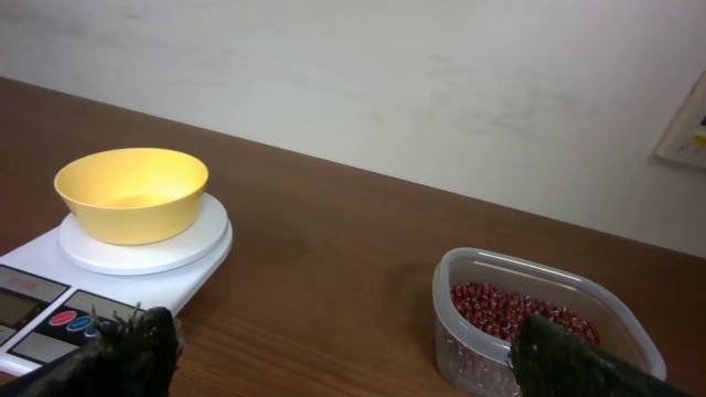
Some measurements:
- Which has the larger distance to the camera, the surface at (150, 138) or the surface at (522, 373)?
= surface at (150, 138)
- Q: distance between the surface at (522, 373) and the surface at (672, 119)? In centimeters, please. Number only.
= 60.7
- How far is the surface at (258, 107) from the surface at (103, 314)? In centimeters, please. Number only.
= 44.9
